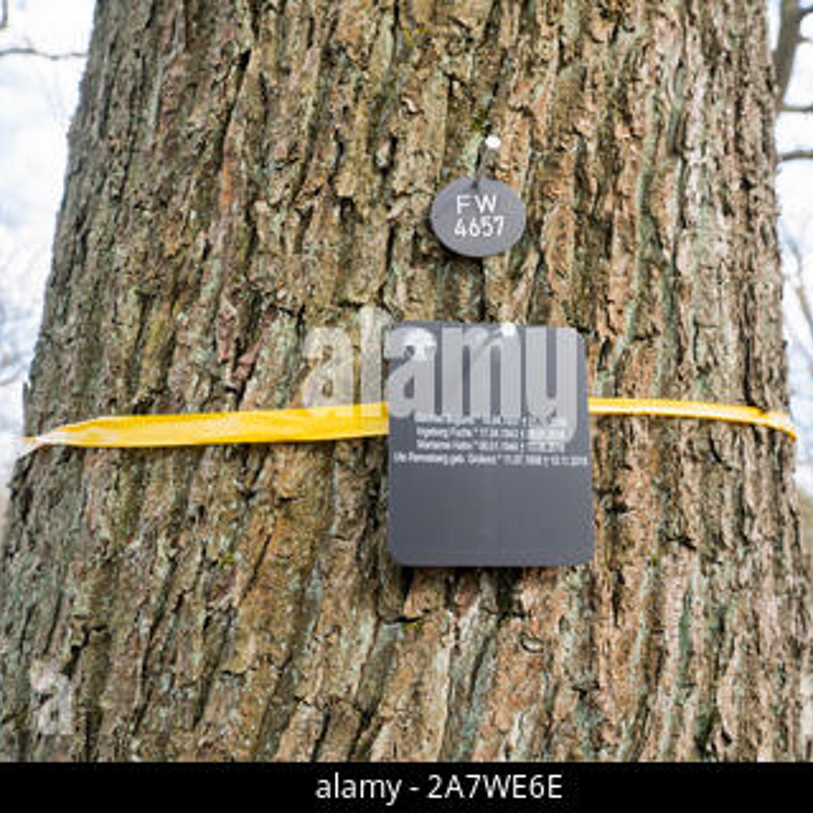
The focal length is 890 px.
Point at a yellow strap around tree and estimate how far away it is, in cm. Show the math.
Location: (331, 423)
Edge pixels: (34, 438), (781, 415)
Size in the image = √((781 - 34)² + (438 - 415)²) = 747 px
Physical size ≈ 37.6 cm
Distance = focal length · physical size / size in the image = 890 · 37.6 / 747 = 44.8 cm
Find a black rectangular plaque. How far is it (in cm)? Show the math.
Location: (489, 445)
Edge pixels: (473, 326), (501, 565)
Size in the image = √((501 - 473)² + (565 - 326)²) = 241 px
Physical size ≈ 12.1 cm
Distance = focal length · physical size / size in the image = 890 · 12.1 / 241 = 44.7 cm
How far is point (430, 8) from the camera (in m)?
0.486
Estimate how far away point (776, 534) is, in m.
0.496
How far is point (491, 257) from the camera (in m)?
0.466
